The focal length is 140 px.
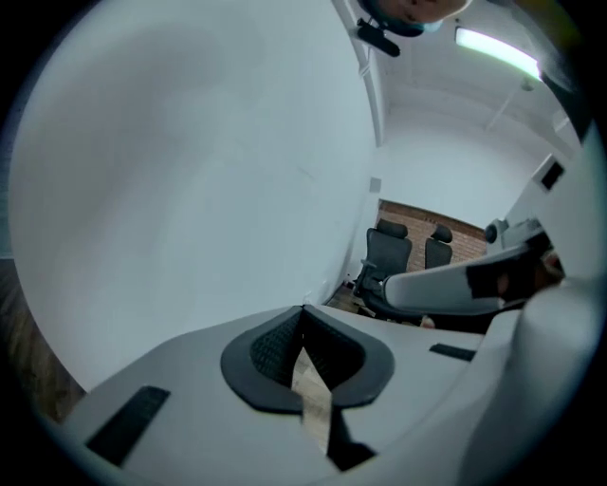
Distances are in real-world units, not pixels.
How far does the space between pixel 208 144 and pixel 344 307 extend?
1.743 m

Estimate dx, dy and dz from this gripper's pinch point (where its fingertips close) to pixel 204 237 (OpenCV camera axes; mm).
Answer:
(-211, -58, 157)

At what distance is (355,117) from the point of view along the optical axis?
75.8 cm

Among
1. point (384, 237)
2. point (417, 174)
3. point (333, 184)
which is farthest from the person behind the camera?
point (417, 174)

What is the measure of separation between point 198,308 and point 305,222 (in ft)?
1.568

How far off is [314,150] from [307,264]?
535 millimetres

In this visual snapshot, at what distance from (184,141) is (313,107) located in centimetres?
46.1

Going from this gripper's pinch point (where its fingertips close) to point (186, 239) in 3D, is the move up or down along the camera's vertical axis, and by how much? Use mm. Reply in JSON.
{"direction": "up", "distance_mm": 54}

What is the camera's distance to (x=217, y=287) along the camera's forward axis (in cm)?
32.2

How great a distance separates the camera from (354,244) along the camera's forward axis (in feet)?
6.194

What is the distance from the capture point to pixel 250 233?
1.225ft

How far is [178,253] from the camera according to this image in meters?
0.227

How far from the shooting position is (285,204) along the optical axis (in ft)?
1.505

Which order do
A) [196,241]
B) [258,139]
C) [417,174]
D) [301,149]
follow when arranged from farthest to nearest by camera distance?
[417,174] > [301,149] > [258,139] > [196,241]

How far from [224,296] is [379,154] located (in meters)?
2.417

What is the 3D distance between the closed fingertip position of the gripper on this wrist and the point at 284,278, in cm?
49.3

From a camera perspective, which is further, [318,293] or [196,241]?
[318,293]

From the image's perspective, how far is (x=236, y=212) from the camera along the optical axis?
31.6 cm

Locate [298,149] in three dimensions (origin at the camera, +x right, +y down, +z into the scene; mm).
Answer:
(-11, -296, 424)

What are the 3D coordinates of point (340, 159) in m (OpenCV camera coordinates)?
(0.215, -0.447, 0.728)

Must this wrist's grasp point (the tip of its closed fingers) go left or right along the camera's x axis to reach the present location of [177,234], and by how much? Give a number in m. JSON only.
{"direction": "left", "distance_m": 0.238}

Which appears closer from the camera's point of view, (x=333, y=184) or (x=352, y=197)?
(x=333, y=184)

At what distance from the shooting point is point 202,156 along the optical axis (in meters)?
0.212

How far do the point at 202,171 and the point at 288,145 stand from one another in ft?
0.879

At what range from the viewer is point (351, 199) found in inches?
44.59

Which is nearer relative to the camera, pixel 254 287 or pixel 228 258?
pixel 228 258

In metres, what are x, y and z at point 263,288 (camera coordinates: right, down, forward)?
(-0.135, 0.170, 0.481)
